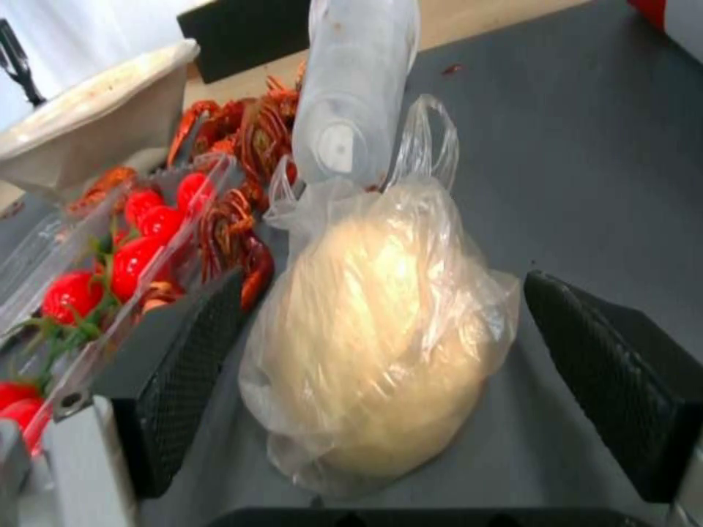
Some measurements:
does the spot at (x=153, y=37) sit closer to the lens than the spot at (x=140, y=167) does
A. Yes
B. No
Answer: B. No
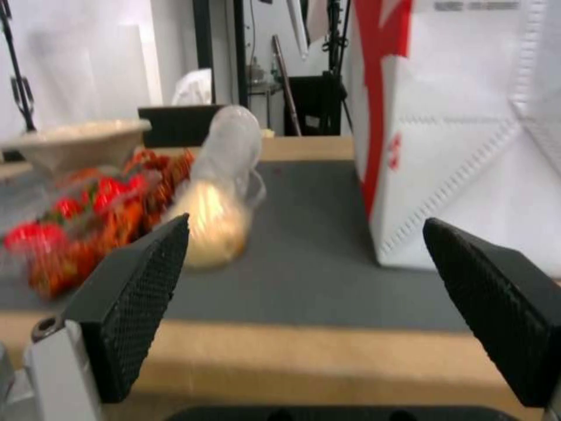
does the spot at (x=440, y=255) sit closer to the lens than the spot at (x=262, y=106) does
A. Yes
B. No
Answer: A. Yes
